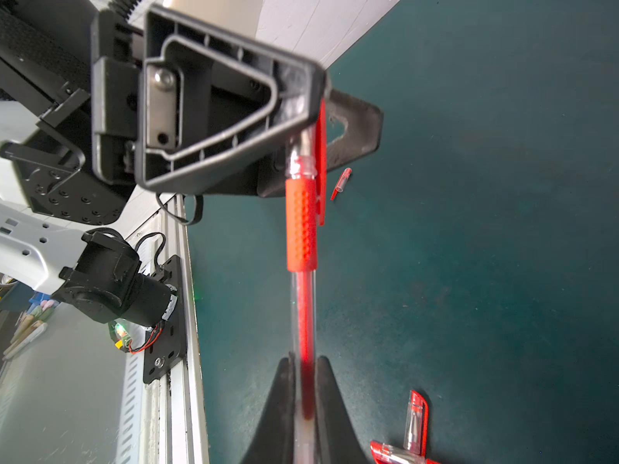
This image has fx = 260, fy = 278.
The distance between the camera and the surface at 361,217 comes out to 13 in.
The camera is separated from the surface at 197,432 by 11 in.
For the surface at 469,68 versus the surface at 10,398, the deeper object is the surface at 10,398.
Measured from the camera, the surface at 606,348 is 7 in away.
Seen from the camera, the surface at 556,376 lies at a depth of 7 in.
